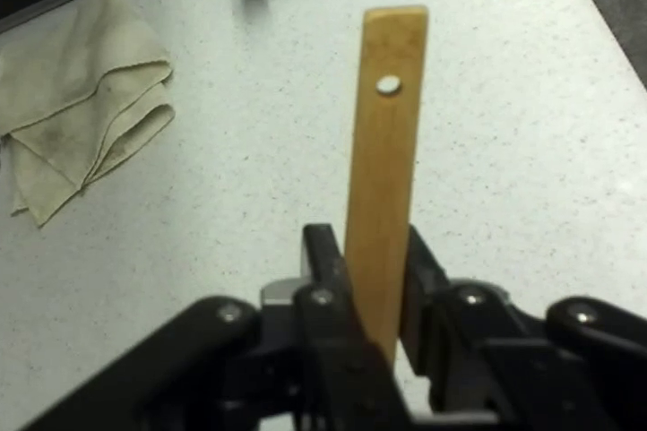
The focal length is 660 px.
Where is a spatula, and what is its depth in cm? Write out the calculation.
Pixel: (387, 145)
Opposite edges: (349, 181), (412, 186)
Size in the image = √((412 - 349)² + (186 - 181)²) = 63 px
Physical size ≈ 1.3 cm
Distance from the camera = focal length × physical size / size in the image = 660 × 1.3 / 63 = 13.6 cm
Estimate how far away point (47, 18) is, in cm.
59.6
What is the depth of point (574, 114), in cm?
34.3
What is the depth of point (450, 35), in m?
0.400
